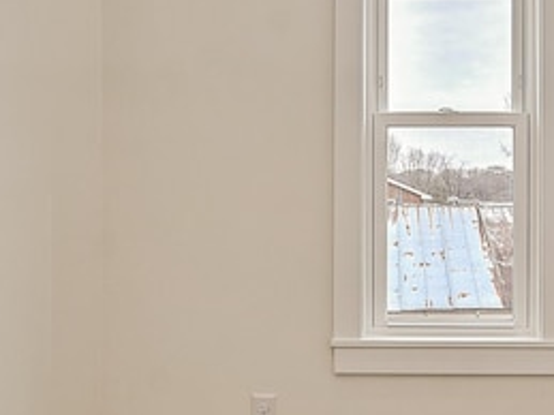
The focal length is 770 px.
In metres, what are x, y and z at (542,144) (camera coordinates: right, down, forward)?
(0.86, -0.21, 2.38)

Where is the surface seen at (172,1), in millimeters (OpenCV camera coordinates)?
(-328, -673, 2594)

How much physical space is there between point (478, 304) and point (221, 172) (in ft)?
3.16

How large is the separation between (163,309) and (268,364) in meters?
0.39

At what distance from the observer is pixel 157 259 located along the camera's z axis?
8.59ft

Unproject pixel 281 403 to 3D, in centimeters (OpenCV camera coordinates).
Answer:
(2, 64, 254)

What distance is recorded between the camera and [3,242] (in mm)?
2072

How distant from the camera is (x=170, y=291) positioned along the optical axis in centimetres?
261

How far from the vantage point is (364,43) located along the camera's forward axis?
2504 mm

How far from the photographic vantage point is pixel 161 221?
2612mm

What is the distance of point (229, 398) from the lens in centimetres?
257

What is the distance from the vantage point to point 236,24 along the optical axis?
8.39ft

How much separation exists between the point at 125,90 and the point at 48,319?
2.56ft

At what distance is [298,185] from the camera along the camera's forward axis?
99.5 inches

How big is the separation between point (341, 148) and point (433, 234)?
429mm

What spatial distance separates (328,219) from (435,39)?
27.9 inches

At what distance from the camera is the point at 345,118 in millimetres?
2484

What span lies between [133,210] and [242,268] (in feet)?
1.32
